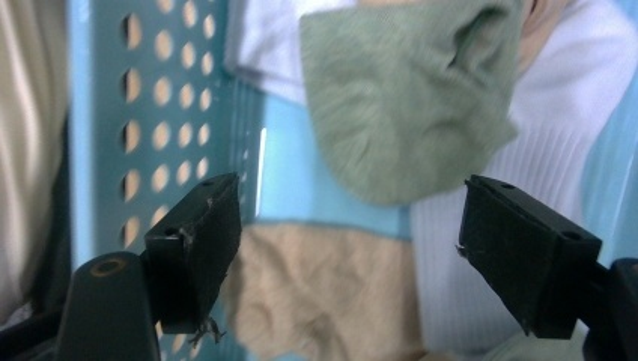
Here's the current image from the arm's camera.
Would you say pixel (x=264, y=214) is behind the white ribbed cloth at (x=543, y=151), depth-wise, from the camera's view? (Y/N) Y
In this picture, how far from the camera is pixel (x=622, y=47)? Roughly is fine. roughly 12 centimeters
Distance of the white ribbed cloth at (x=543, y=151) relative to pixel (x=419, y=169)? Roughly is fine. roughly 5 centimeters
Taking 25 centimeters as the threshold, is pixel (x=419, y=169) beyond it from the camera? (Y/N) N
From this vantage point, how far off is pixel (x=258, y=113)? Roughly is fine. roughly 16 centimeters
